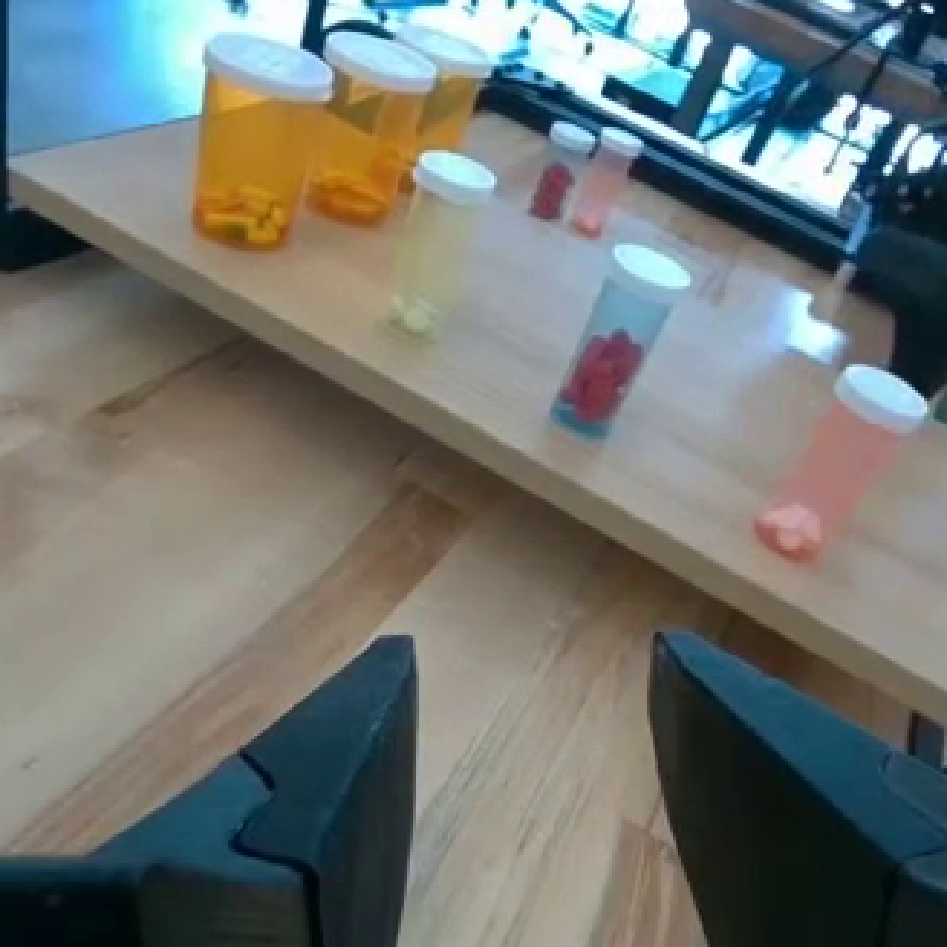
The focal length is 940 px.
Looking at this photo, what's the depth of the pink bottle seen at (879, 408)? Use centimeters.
It's 26.8 centimeters away.
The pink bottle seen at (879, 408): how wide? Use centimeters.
It measures about 2.2 centimeters.
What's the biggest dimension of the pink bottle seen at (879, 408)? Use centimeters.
Approximately 6.4 centimeters.
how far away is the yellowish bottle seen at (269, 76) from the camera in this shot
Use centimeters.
I'd estimate 31.2 centimeters.
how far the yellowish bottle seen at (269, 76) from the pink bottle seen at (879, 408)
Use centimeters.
Looks like 22.2 centimeters.
